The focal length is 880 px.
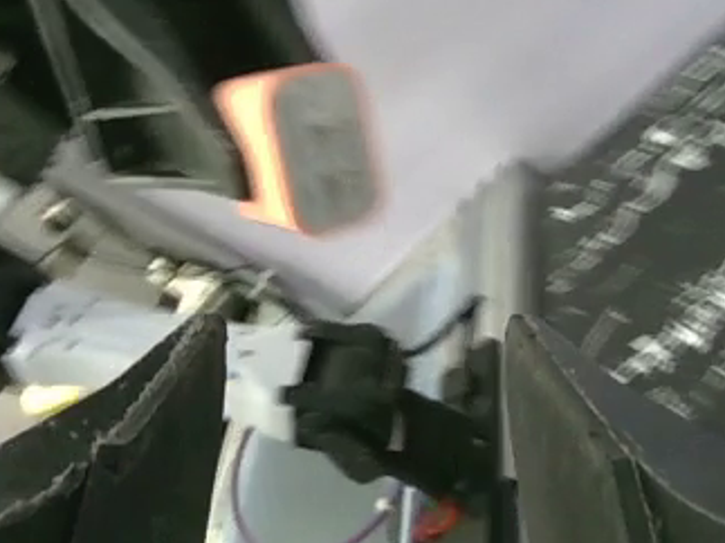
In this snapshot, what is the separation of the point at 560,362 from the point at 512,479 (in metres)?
0.501

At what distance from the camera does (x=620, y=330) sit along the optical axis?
0.561 metres

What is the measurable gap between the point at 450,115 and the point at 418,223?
14.3cm

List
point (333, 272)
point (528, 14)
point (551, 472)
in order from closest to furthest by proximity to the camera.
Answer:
point (551, 472)
point (528, 14)
point (333, 272)

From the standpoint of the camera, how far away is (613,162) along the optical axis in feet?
2.157

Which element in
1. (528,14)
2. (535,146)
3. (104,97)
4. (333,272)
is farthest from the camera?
(333,272)

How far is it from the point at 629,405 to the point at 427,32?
2.239 ft

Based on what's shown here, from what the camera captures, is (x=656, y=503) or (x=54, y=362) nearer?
(x=656, y=503)

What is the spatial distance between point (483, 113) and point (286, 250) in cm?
28.2

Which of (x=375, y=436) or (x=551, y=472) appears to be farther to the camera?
(x=375, y=436)

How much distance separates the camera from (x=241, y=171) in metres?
0.225

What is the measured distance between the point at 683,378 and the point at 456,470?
0.176m

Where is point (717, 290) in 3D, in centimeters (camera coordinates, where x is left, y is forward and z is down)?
(-20.3, 50.1, 1.1)

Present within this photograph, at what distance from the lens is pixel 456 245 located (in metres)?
0.829

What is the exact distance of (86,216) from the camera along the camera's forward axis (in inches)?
37.22

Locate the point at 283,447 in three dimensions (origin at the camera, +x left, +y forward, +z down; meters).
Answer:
(0.084, 0.965, 0.189)

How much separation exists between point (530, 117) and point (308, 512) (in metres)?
0.419

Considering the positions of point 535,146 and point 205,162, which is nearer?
point 205,162

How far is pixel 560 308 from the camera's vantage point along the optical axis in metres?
0.632

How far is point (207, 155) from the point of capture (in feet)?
0.762

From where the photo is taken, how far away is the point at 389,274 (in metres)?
0.944

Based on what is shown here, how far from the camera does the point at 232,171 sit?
0.736ft

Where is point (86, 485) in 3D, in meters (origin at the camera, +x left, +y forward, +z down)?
(0.025, 0.080, 0.019)
